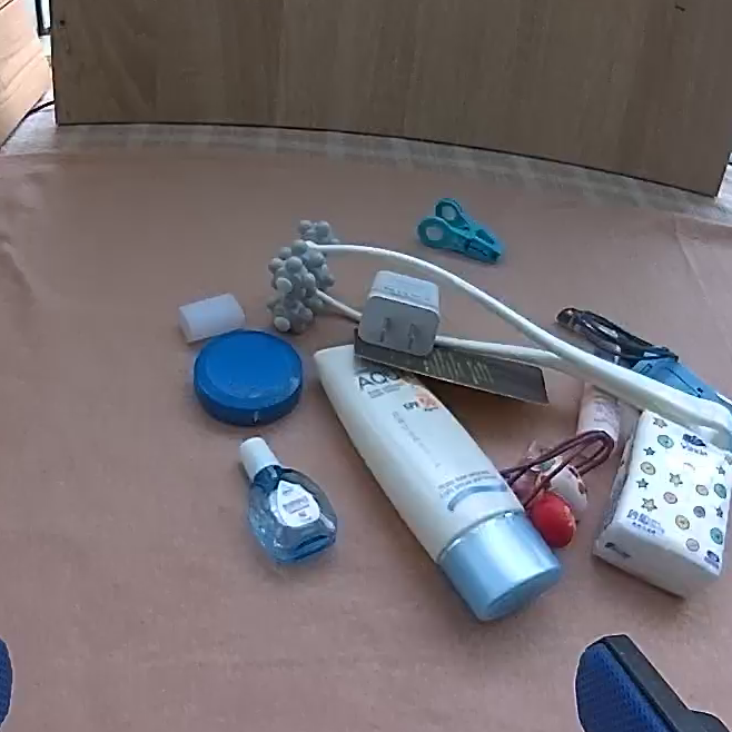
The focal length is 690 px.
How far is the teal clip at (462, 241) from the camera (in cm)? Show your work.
Actual size ~ 4.6 cm
Edge pixels: (430, 213), (488, 264)
Apparent size = sqrt((488 - 430)**2 + (264 - 213)**2) = 77 px
Distance from the camera = focal length * actual size / apparent size = 690 * 4.6 / 77 = 41.2 cm
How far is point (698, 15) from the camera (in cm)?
38.6
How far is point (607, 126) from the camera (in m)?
0.460
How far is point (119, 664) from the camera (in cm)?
23.5
